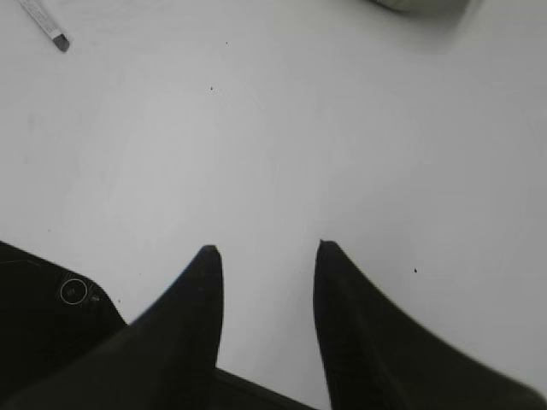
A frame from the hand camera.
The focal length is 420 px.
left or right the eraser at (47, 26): Left.
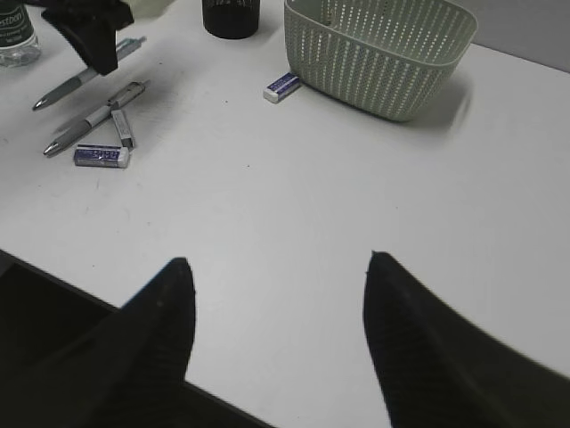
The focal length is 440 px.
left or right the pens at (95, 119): Left.
